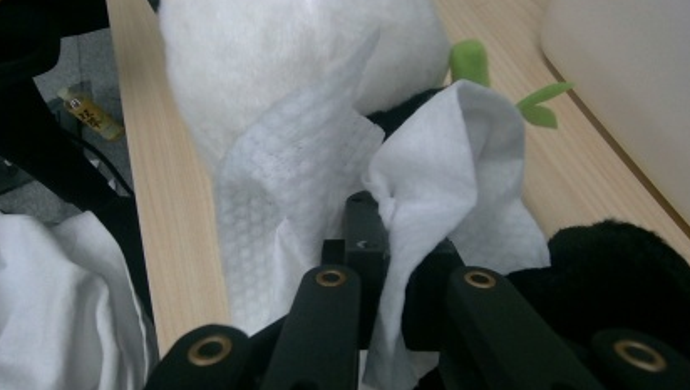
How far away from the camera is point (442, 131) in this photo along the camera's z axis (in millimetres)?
88

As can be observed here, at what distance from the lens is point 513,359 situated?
0.050 metres

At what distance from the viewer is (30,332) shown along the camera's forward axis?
27.3cm

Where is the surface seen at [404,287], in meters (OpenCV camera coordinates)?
(0.013, 0.019, 0.077)

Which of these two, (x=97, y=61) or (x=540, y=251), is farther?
(x=97, y=61)

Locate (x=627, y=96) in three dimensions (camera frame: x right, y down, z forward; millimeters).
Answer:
(167, -59, 213)

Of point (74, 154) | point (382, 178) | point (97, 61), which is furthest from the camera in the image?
point (97, 61)

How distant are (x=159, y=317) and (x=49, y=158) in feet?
1.093

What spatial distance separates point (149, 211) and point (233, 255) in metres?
0.190

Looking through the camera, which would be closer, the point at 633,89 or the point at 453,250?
the point at 453,250

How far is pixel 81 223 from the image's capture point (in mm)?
368

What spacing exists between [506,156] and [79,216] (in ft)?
1.401

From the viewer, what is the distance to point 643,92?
0.202 m

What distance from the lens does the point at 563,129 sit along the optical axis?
0.255 meters

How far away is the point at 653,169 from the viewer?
21.6 cm

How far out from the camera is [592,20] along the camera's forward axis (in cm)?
21.7

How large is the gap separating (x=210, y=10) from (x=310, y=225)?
0.083 metres

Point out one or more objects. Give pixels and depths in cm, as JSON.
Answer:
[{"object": "crumpled white embossed paper wipe", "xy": [444, 159], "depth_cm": 8.9}]
